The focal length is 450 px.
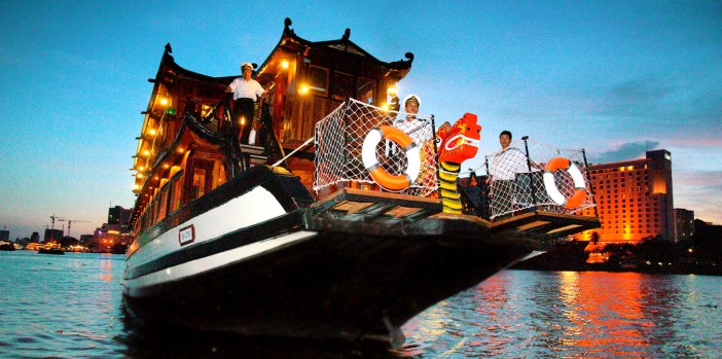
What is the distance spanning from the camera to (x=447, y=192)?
6.29 m

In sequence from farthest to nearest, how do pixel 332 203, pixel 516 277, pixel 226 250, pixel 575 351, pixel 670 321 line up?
1. pixel 516 277
2. pixel 670 321
3. pixel 575 351
4. pixel 226 250
5. pixel 332 203

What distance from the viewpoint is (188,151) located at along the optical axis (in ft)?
25.3

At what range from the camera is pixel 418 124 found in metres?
5.73

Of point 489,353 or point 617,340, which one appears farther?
point 617,340

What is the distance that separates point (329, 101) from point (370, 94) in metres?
1.24

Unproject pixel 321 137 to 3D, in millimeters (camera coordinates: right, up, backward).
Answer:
(-506, 539, -5699)

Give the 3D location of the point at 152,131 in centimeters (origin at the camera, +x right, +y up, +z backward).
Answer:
(-773, 179, -1655)

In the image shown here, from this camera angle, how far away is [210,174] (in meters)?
10.2

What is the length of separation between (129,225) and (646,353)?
82.8ft

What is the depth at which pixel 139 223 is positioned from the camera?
61.2 ft

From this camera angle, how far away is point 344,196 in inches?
174

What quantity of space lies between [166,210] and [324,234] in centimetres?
626

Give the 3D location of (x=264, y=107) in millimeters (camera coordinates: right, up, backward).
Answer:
(-1510, 1131, -7000)

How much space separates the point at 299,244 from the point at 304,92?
5.89 metres

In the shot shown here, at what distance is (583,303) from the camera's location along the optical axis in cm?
1912

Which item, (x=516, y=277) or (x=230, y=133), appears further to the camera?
(x=516, y=277)

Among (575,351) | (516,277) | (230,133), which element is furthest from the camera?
(516,277)

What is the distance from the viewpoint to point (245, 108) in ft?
22.6

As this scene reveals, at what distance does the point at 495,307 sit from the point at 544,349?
342 inches

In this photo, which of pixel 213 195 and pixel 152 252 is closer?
pixel 213 195

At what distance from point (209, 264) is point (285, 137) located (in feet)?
13.5

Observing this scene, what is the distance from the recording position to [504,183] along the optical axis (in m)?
7.46
